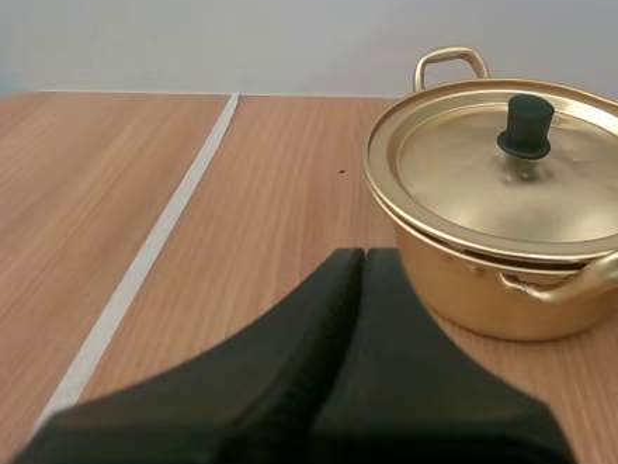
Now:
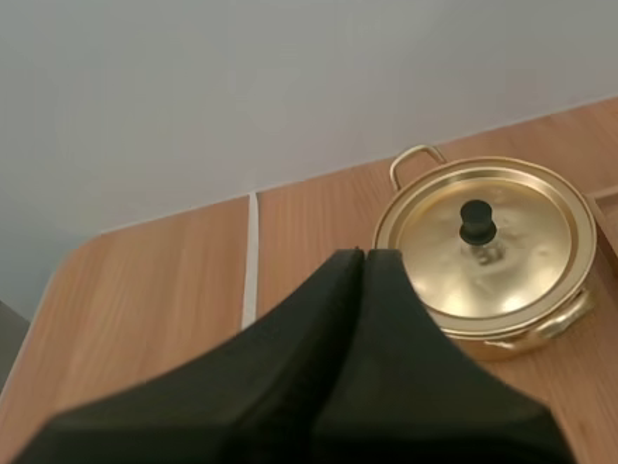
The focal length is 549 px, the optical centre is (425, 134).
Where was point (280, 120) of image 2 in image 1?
[296, 3]
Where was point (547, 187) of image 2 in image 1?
out of view
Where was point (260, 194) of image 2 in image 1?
[244, 98]
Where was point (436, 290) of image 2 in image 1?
[448, 194]
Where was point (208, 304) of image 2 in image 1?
[129, 184]
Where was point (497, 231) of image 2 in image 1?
[552, 150]
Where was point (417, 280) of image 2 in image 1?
[421, 181]
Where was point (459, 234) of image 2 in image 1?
[497, 139]
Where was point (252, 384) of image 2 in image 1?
on the gripper
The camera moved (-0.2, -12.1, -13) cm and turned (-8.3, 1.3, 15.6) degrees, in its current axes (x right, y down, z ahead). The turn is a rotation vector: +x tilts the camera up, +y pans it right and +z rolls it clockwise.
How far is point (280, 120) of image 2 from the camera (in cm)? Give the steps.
Match in image 1: (296, 3)
Lens distortion: small
Without the rotation = (296, 3) rotated by (8.3, -1.3, -15.6) degrees = (234, -41)
Disparity in y = -41 - 120 = -161 px
Pixels from centre = -41 - 134 = -175 px
Depth = (focal length · move down - pixels from centre · move ahead) / disparity = (549 · (-12.1) - (-175) · (-13)) / (-161) = (-6642.9 - 2275) / (-161) = -8917.9 / (-161) = 55.4 cm
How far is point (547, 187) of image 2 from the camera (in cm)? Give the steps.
Match in image 1: out of view, so can't triangulate
Depth ≈ 43.9 cm
